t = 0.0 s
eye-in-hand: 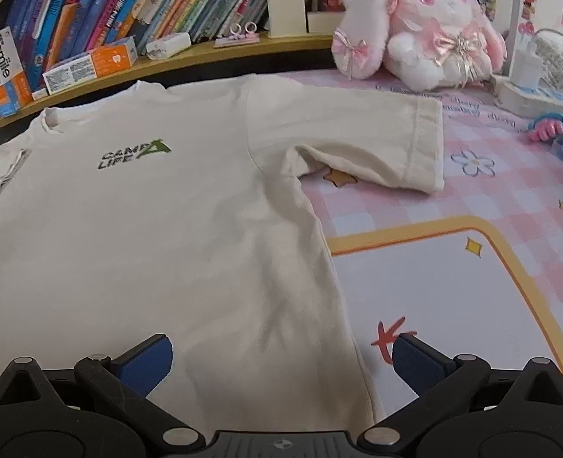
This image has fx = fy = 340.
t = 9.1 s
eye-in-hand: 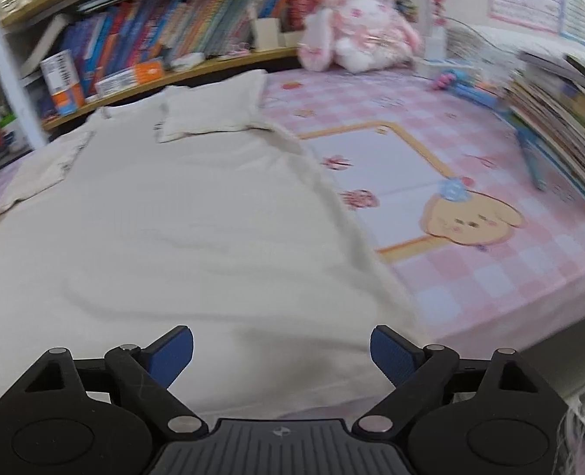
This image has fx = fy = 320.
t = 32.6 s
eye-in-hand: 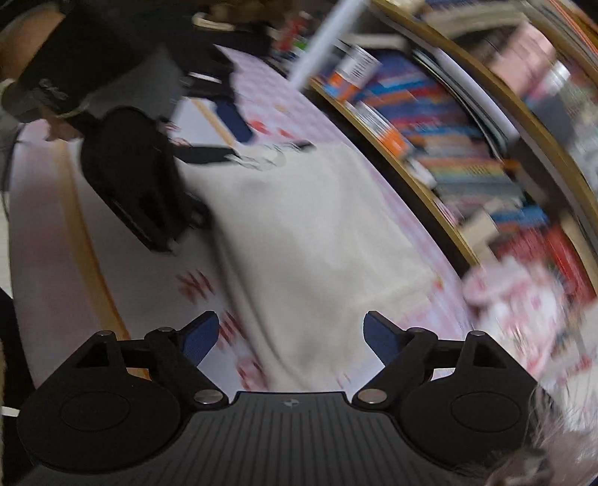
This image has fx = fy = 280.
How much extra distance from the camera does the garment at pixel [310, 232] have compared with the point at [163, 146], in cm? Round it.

17

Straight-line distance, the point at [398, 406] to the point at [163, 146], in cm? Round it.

16

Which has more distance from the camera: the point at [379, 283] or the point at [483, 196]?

point at [483, 196]

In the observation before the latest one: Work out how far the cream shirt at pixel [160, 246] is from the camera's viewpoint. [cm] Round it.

27

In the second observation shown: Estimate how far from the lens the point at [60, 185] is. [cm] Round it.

39

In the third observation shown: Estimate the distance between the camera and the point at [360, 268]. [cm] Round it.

32

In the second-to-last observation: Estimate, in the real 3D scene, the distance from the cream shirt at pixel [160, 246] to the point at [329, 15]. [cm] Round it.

52

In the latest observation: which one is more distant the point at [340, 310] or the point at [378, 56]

point at [378, 56]

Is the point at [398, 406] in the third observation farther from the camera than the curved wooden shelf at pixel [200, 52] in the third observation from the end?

No

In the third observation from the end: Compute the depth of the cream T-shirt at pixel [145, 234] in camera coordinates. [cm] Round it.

23

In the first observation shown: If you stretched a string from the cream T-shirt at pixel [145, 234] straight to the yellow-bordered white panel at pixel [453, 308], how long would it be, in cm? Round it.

21

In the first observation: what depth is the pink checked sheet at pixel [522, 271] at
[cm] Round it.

19

